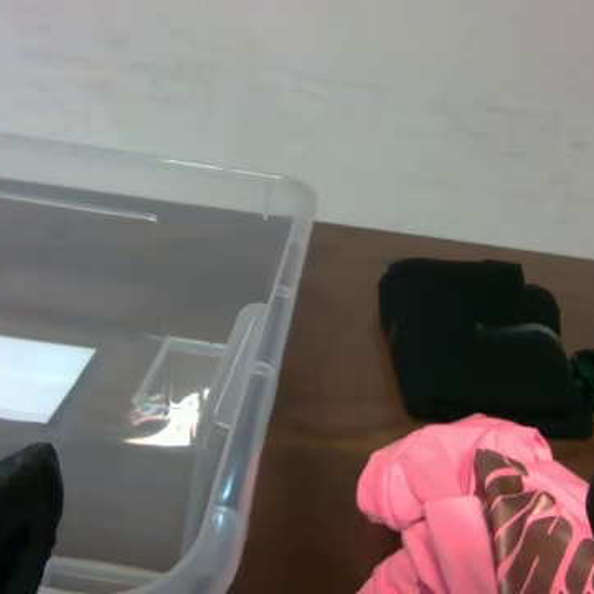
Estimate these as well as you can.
To place the pink garment @ (x=418, y=497) at the container @ (x=48, y=281), the robot would have to move it horizontally to the left in the image.
camera-frame move from the pink garment @ (x=418, y=497) to the black cloth @ (x=469, y=320): 0.064 m to the right, 0.077 m up and 0.147 m forward
Pushing the container @ (x=48, y=281) to the pink garment @ (x=418, y=497) moves it, in depth from the camera, closer
Considering only the image's vertical axis, the way the pink garment @ (x=418, y=497) lies from the container @ (x=48, y=281) is down.
